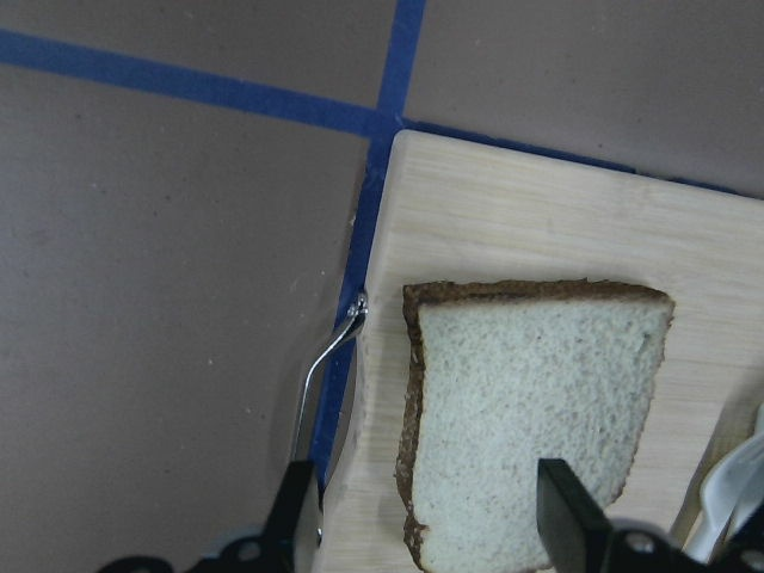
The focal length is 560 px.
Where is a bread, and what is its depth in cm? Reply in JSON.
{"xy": [529, 370], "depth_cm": 21.5}
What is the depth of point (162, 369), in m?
0.211
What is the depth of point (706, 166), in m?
0.232
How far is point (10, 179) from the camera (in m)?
0.180
